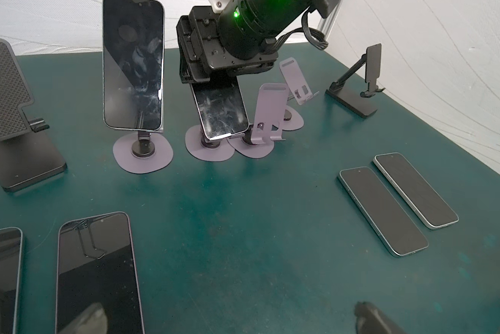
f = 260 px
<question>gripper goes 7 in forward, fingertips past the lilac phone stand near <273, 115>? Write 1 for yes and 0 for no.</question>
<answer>0</answer>
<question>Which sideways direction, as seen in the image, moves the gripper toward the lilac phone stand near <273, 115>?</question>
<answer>right</answer>
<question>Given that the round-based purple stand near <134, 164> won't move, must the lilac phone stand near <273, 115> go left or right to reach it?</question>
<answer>left</answer>
